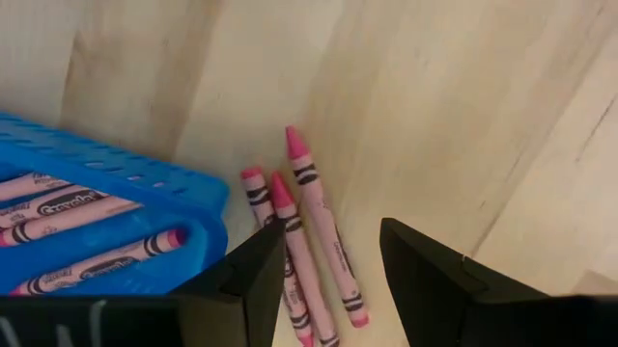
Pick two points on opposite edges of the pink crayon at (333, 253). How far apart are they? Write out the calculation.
Actual size ≈ 9.5 cm
Endpoints: (288, 126), (360, 327)
Size in the image = √((360 - 288)² + (327 - 126)²) = 214 px
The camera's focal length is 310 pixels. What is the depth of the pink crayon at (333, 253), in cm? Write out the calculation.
Distance = focal length × actual size / size in the image = 310 × 9.5 / 214 = 13.8 cm
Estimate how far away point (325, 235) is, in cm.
12.7
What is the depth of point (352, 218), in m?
0.133
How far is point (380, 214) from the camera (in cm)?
13.2
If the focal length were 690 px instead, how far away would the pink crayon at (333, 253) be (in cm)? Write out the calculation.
Distance = focal length × actual size / size in the image = 690 × 9.5 / 214 = 30.6 cm
